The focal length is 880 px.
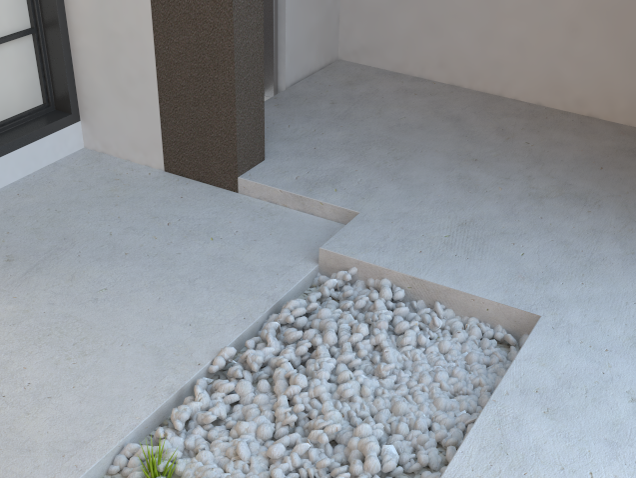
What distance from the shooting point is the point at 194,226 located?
2.91 metres

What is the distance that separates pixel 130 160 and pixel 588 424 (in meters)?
1.99

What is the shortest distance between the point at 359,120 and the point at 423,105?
340mm

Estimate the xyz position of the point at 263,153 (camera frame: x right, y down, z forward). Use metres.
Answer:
(-0.19, -0.30, 3.21)

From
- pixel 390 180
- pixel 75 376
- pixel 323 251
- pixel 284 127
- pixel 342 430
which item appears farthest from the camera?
pixel 284 127

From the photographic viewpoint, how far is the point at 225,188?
10.3 ft

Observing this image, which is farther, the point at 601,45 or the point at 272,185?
the point at 601,45

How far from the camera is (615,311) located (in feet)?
8.00

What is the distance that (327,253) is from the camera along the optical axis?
269 cm

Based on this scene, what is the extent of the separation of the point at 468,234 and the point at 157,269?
97 centimetres

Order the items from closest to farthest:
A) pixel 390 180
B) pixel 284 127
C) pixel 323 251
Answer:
1. pixel 323 251
2. pixel 390 180
3. pixel 284 127

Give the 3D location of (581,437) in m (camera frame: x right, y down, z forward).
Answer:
(0.61, 0.45, 1.97)

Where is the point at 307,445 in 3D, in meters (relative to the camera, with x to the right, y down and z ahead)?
(-0.03, 0.47, 2.00)

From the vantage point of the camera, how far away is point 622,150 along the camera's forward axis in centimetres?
344

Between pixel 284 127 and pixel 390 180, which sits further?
pixel 284 127

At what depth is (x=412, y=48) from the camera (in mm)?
4037

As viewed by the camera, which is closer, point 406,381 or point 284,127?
point 406,381

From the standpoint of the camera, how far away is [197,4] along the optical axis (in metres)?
2.89

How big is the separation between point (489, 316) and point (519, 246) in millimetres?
350

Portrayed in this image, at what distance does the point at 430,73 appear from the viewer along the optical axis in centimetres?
404

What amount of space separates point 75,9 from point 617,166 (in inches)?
78.9

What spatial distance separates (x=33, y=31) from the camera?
3191mm

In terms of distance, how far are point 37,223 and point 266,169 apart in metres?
0.78
